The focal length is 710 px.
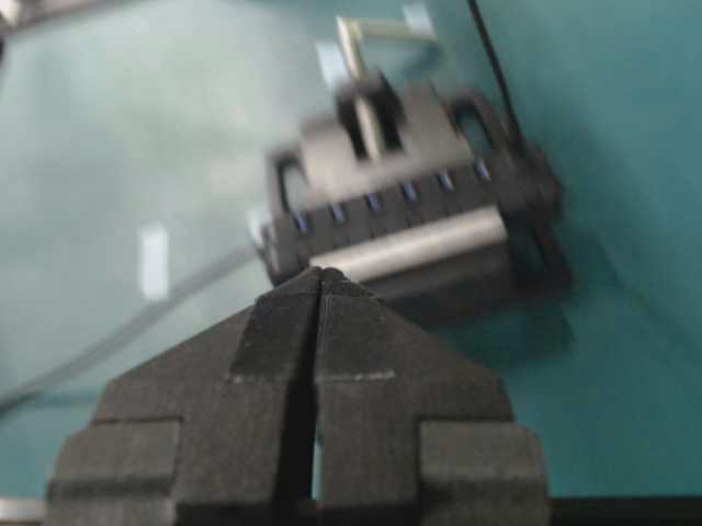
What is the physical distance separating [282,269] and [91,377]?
5.89 inches

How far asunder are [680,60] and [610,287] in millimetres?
198

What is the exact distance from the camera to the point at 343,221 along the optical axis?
39.2 centimetres

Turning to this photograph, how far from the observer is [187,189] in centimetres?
52.2

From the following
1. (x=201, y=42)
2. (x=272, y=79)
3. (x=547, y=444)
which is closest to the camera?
(x=547, y=444)

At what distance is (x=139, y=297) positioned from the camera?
46.8 centimetres

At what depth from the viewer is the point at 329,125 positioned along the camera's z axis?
492 millimetres

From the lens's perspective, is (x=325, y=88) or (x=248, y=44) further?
(x=248, y=44)

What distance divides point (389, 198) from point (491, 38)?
22.2cm

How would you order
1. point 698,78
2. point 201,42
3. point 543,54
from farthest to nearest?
point 201,42 > point 543,54 > point 698,78

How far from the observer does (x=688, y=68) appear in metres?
0.48

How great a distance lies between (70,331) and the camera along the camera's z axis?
0.46 meters

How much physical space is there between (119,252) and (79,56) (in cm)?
26.9

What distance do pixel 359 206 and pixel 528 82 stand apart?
0.19m

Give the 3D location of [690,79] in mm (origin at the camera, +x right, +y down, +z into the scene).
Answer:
(230, -129, 475)

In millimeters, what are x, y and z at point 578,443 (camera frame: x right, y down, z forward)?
(113, 83, 346)

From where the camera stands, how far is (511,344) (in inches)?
15.20

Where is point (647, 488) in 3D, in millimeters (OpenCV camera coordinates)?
(138, 99, 327)

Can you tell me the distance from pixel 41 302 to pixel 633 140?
406 millimetres

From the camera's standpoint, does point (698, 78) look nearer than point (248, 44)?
Yes

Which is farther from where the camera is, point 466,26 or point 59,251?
point 466,26

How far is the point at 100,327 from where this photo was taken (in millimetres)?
460

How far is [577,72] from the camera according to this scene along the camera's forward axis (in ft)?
1.65
